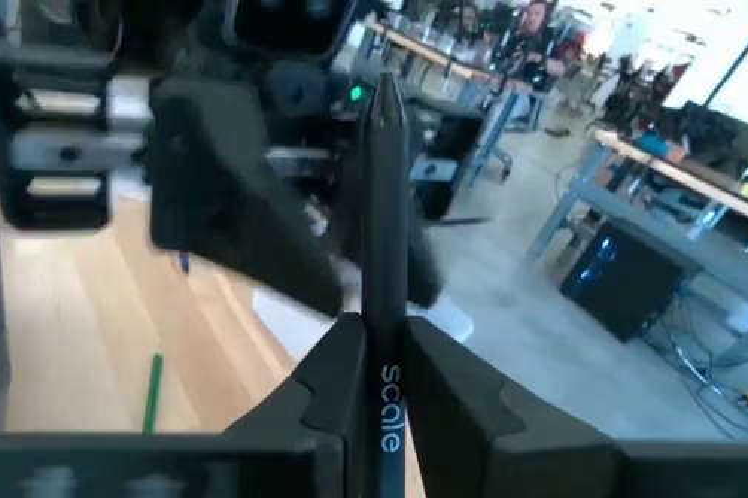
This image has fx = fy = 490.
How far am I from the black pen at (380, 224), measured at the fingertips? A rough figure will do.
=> 3 centimeters
